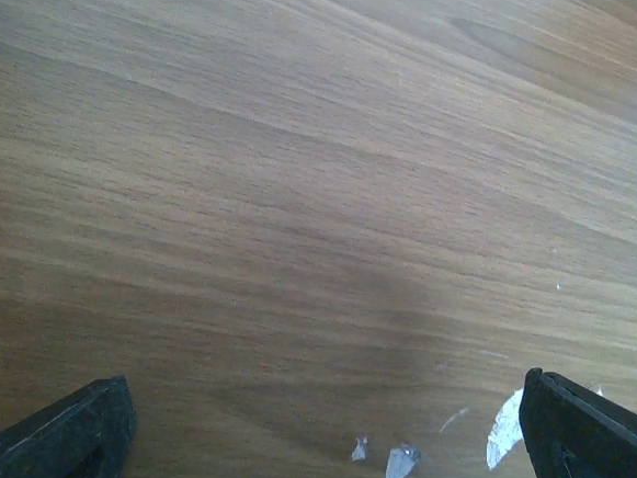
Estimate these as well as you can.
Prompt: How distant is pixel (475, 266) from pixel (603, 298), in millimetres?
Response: Roughly 51 millimetres

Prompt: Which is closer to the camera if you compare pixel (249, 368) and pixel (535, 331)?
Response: Pixel (249, 368)

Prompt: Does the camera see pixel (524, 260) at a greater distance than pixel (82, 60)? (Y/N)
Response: Y

